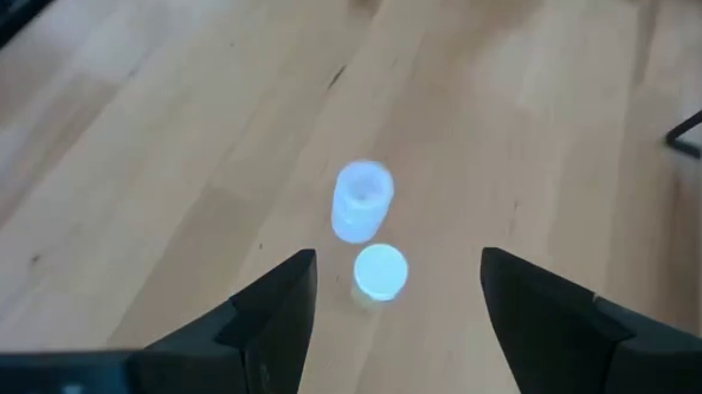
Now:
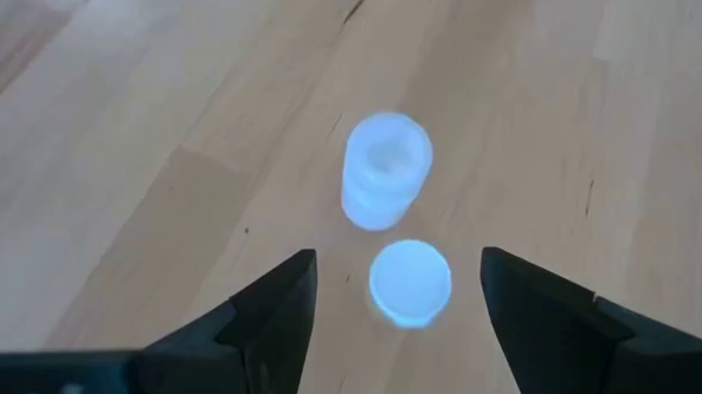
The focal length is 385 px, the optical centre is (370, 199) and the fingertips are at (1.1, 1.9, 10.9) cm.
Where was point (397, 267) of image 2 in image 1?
[372, 262]
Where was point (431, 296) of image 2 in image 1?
[394, 279]
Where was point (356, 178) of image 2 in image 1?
[342, 205]
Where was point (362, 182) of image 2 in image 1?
[347, 208]
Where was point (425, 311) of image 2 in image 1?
[391, 290]
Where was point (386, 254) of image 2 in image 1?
[364, 254]
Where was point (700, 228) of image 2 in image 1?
[595, 233]
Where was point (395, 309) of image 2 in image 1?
[371, 289]
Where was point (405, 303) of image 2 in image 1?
[377, 285]
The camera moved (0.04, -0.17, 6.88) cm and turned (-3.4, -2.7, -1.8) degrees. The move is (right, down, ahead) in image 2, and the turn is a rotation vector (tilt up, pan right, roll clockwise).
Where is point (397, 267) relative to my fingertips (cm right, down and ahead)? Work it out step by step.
In image 1: (372, 262)
Lens distortion: small
Corrected for the turn = (372, 262) rotated by (3.4, 2.7, 1.8) degrees = (388, 239)
Shift in y = 239 - 267 = -28 px
Pixels from centre = 239 - 199 = 40 px
Depth = (focal length * move down - pixels from centre * move ahead) / shift = (385 * (-0.17) - 40 * 6.88) / (-28) = (-65.45 - 275.2) / (-28) = -340.65 / (-28) = 12.2 cm
Right of the camera = (x - centre x) * depth / focal length = (397 - 370) * 12.2 / 385 = 0.9 cm
Down from the camera = (y - centre y) * depth / focal length = (267 - 199) * 12.2 / 385 = 2.2 cm
Offset = (right, down, depth) - fingertips = (0.9, 2.2, 12.2) - (1.1, 1.9, 10.9) = (-0.2, 0.3, 1.3) cm
Between the fingers? maybe
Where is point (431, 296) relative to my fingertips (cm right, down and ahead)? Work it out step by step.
In image 1: (394, 279)
Lens distortion: small
Corrected for the turn = (394, 279) rotated by (3.4, 2.7, 1.8) degrees = (410, 257)
Shift in y = 257 - 296 = -39 px
Pixels from centre = 257 - 199 = 58 px
Depth = (focal length * move down - pixels from centre * move ahead) / shift = (385 * (-0.17) - 58 * 6.88) / (-39) = (-65.45 - 399.04) / (-39) = -464.49 / (-39) = 11.9 cm
Right of the camera = (x - centre x) * depth / focal length = (431 - 370) * 11.9 / 385 = 1.9 cm
Down from the camera = (y - centre y) * depth / focal length = (296 - 199) * 11.9 / 385 = 3.0 cm
Offset = (right, down, depth) - fingertips = (1.9, 3.0, 11.9) - (1.1, 1.9, 10.9) = (0.8, 1.1, 1.0) cm
Between the fingers? maybe
